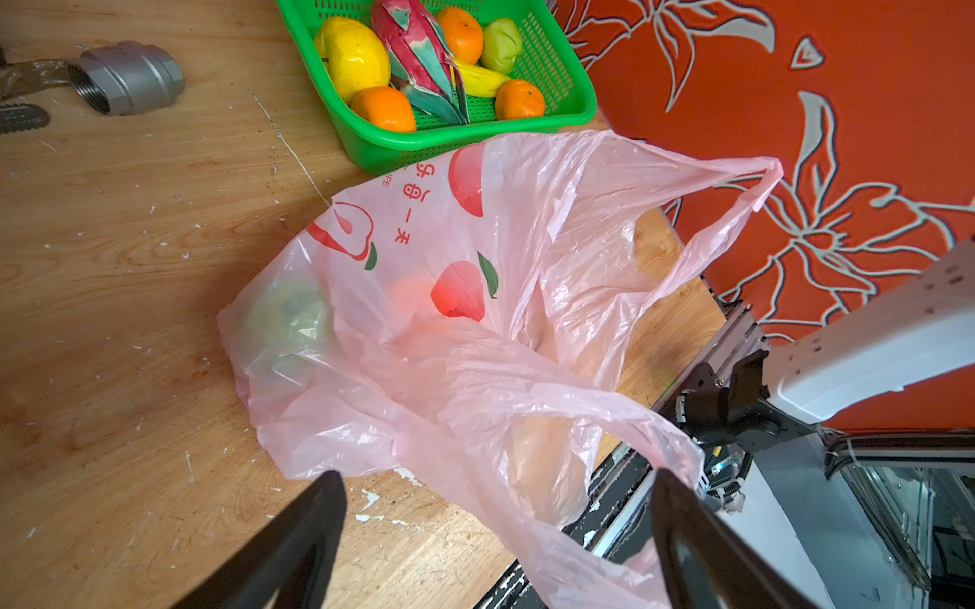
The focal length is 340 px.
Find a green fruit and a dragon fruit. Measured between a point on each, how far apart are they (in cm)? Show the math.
Green fruit: pixel (290, 321), depth ≈ 24.3 cm
Dragon fruit: pixel (417, 59), depth ≈ 39.1 cm
Difference across the image ≈ 27.7 cm
Depth difference = 39.1 − 24.3 = 14.8 cm
Distance = √(difference across the image² + depth difference²) = √(27.7² + 14.8²) = 31.4 cm
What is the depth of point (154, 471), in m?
0.24
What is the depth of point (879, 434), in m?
0.58
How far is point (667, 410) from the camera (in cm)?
47.5
